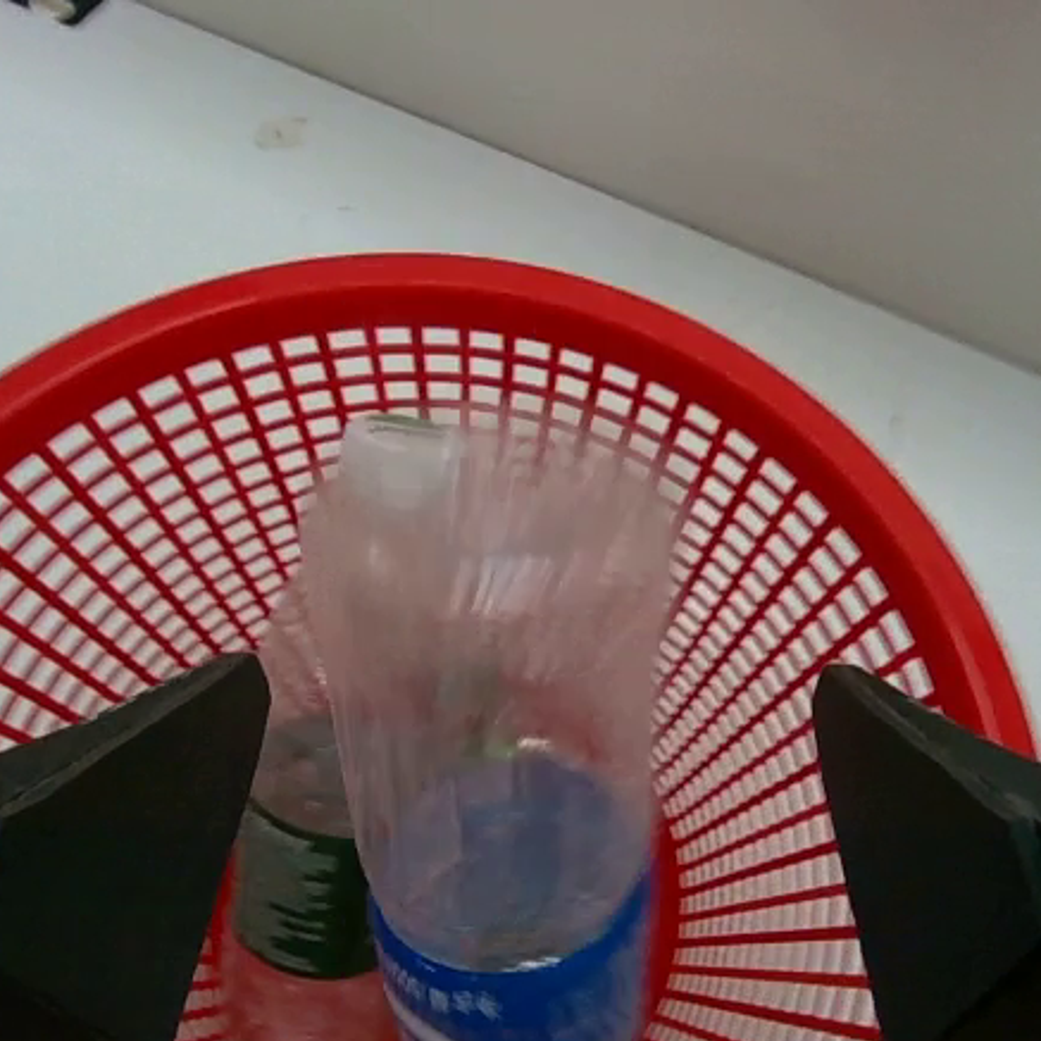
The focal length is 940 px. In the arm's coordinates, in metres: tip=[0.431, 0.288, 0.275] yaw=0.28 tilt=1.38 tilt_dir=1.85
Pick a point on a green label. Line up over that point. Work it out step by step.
Green label: at (301, 887)
Spot straight below the gripper: (539, 922)
Offset right in the image ≈ -0.067 m
Offset up in the image ≈ -0.008 m, after correcting for the viewing angle (in raw pixels, the point is above the landing spot)
Image right, in the arm's axes = (cos(yaw), sin(yaw)) = (cos(0.28), sin(0.28)) = (0.961, 0.276)
Image up, in the arm's axes = (-sin(yaw), cos(yaw)) = (-0.276, 0.961)
Move = offset right · image right + offset up · image up = -0.067 · (0.961, 0.276) + (-0.008) · (-0.276, 0.961) = (-0.062, -0.026) m
Goal = tip + move = (0.431, 0.288) + (-0.062, -0.026) = (0.369, 0.262) m
Length of the move = √((-0.062)² + (-0.026)²) = 0.067 m
Lined up before moving (within 0.02 m)? 0.067 ≥ 0.02, so no
